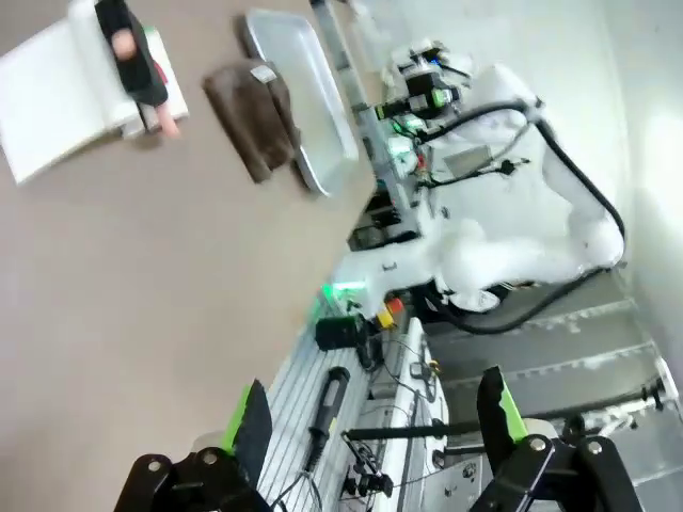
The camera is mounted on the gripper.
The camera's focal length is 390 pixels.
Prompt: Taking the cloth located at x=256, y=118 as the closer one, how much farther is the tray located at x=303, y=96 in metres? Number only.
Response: 0.20

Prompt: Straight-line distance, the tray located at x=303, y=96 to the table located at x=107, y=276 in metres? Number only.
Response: 0.55

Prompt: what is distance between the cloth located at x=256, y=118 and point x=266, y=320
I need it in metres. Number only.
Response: 0.27

